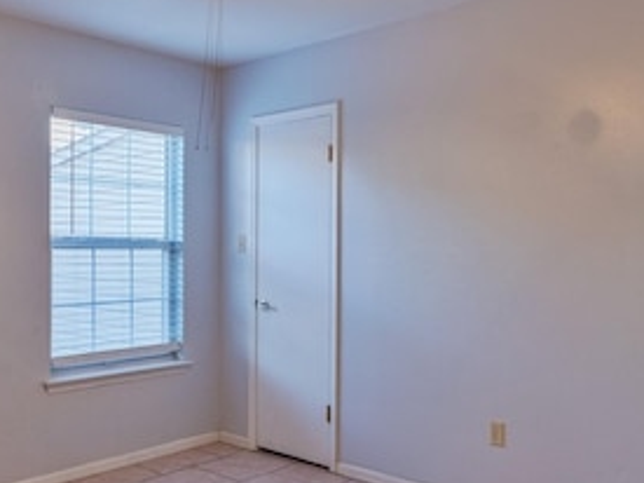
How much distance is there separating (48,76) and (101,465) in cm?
215

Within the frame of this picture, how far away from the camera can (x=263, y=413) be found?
4332 millimetres

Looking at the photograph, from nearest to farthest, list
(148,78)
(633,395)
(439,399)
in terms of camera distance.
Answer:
(633,395) → (439,399) → (148,78)

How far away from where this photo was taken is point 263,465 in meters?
4.05

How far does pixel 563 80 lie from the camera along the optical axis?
3.09 m

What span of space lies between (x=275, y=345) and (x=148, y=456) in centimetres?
99

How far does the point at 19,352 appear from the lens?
3.60m

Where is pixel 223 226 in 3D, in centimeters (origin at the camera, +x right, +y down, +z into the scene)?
(-65, -10, 461)

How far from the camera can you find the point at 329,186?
3.99m

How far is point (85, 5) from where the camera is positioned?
342 centimetres

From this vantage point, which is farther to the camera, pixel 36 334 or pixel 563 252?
pixel 36 334

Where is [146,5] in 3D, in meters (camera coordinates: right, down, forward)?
(-0.85, -1.14, 3.43)

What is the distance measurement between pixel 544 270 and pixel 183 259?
223 centimetres

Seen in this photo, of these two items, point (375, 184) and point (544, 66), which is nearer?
point (544, 66)

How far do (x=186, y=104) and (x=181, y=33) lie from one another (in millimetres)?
619

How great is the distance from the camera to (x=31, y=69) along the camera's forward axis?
367cm

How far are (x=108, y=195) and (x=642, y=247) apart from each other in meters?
2.80

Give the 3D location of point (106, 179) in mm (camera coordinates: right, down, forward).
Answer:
(-1236, -353, 4019)

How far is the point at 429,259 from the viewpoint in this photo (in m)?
3.53

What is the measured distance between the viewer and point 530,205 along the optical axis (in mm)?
3186

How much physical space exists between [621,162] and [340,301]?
5.41 ft

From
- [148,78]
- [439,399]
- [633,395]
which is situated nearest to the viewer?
[633,395]

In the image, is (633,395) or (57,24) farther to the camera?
(57,24)
